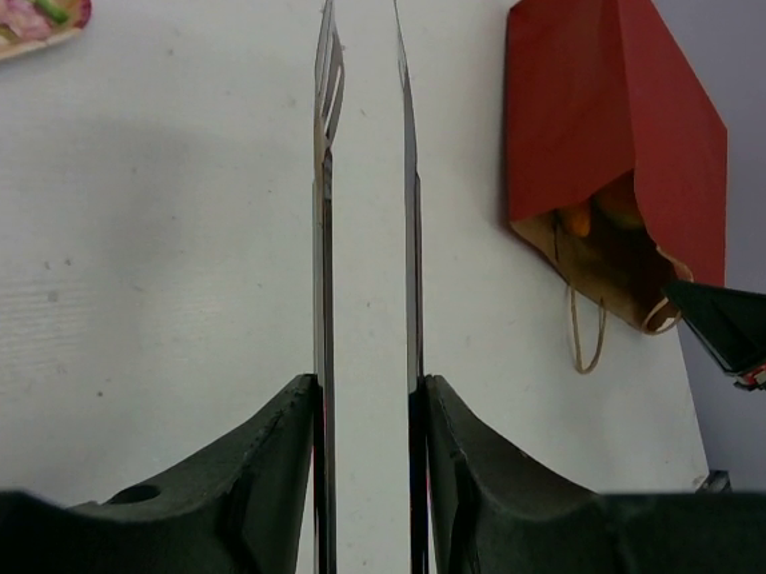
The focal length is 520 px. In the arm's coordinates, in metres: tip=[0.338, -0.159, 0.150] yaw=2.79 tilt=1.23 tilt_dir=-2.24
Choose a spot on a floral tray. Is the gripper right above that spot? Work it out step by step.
Floral tray: at (24, 11)
Going straight down, the gripper lands at: (188, 403)
Offset right in the picture ≈ -0.092 m
Offset up in the picture ≈ 0.164 m
Picture right, in the arm's axes = (cos(yaw), sin(yaw)) = (cos(2.79), sin(2.79)) = (-0.939, 0.344)
Picture up, in the arm's axes = (-sin(yaw), cos(yaw)) = (-0.344, -0.939)
Move = offset right * picture right + offset up * picture up = -0.092 * (-0.939, 0.344) + 0.164 * (-0.344, -0.939) = (0.030, -0.186) m
Target = tip + move = (0.338, -0.159) + (0.030, -0.186) = (0.368, -0.345) m
Distance to move = sqrt(0.030^2 + (-0.186)^2) = 0.188 m
Lined up (within 0.02 m)? 0.188 >= 0.02, so no
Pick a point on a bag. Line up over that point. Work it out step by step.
Bag: at (617, 143)
Going straight down, the gripper lands at: (188, 403)
Offset right in the picture ≈ 0.258 m
Offset up in the picture ≈ 0.198 m
Picture right, in the arm's axes = (cos(yaw), sin(yaw)) = (cos(2.79), sin(2.79)) = (-0.939, 0.344)
Picture up, in the arm's axes = (-sin(yaw), cos(yaw)) = (-0.344, -0.939)
Move = offset right * picture right + offset up * picture up = 0.258 * (-0.939, 0.344) + 0.198 * (-0.344, -0.939) = (-0.310, -0.097) m
Target = tip + move = (0.338, -0.159) + (-0.310, -0.097) = (0.028, -0.256) m
Distance to move = sqrt((-0.310)^2 + (-0.097)^2) = 0.325 m
Lined up to begin with (within 0.02 m)? 0.325 >= 0.02, so no
